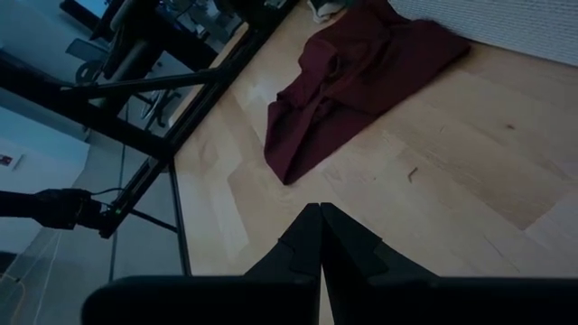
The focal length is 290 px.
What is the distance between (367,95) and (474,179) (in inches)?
5.75

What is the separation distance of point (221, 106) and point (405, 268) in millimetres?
599

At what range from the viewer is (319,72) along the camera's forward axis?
1.264 feet

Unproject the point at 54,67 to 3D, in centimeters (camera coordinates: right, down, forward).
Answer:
(-355.5, -145.5, 433.9)

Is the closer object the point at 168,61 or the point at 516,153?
the point at 516,153

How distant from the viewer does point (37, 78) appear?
1.638 ft

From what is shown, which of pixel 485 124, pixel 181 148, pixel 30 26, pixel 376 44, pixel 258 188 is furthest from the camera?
pixel 30 26

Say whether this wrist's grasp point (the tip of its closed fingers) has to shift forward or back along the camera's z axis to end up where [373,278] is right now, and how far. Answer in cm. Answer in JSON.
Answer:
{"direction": "back", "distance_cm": 5.2}

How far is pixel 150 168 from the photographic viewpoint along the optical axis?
0.689 metres

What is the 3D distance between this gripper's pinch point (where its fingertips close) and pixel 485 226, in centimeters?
17.0

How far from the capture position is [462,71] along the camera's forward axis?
278 mm

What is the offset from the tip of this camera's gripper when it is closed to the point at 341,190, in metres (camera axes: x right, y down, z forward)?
(0.043, 0.010, 0.206)

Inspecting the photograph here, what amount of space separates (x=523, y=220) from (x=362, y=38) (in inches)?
10.52

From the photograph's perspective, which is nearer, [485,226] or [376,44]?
[485,226]

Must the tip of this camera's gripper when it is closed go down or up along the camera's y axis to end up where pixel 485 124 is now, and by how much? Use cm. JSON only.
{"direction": "up", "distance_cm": 5.2}

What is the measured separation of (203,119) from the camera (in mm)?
652

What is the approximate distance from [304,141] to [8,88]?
511 mm

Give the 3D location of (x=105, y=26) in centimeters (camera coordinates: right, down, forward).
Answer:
(-60.5, -44.6, 93.8)

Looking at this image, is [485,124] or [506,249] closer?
[506,249]

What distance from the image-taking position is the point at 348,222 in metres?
0.086

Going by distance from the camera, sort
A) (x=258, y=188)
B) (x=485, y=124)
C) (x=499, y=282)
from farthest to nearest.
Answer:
(x=258, y=188)
(x=485, y=124)
(x=499, y=282)

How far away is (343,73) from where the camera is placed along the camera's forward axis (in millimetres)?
359

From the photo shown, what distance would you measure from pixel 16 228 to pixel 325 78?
5.771m

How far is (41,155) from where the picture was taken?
14.311 feet

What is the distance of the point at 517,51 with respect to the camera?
0.247 m

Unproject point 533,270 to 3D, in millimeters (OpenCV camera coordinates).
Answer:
(155, 68, 186)

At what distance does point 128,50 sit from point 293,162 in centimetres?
85.2
